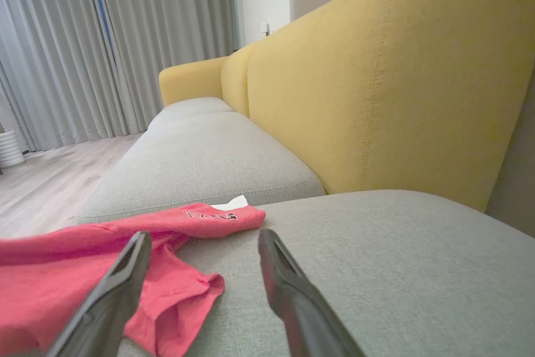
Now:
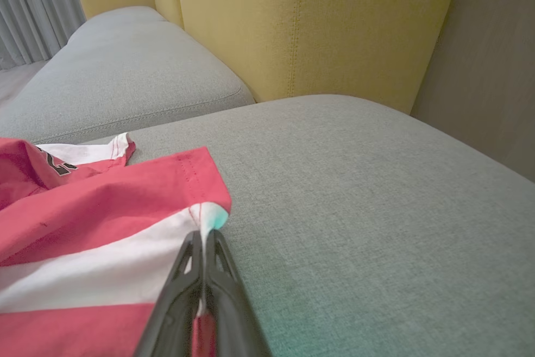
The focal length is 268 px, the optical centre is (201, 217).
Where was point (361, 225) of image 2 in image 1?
[463, 332]
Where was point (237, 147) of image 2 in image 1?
[324, 239]
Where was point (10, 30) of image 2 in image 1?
[100, 111]
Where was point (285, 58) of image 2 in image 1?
[357, 155]
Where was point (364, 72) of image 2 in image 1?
[436, 169]
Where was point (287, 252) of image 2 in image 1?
[393, 352]
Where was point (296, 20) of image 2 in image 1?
[368, 126]
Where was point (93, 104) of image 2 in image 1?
[180, 183]
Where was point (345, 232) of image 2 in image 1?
[448, 337]
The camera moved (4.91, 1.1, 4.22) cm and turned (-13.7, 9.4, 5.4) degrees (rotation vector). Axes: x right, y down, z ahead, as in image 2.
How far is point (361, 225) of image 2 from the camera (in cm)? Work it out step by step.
Match in image 1: (463, 332)
Lens distortion: too large to triangulate
Estimated depth ≈ 17.8 cm
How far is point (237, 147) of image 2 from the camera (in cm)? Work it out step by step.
Match in image 1: (324, 239)
Lens distortion: small
Without the rotation = (324, 239) rotated by (13.7, -9.4, -5.4) degrees = (274, 166)
Disparity in x = 274 - 237 = 37 px
Pixels from centre = 274 - 201 = 73 px
Depth = (focal length * move right - pixels from centre * move ahead) / disparity = (268 * 4.91 - 73 * 4.22) / 37 = (1315.88 - 308.06) / 37 = 1007.82 / 37 = 27.2 cm
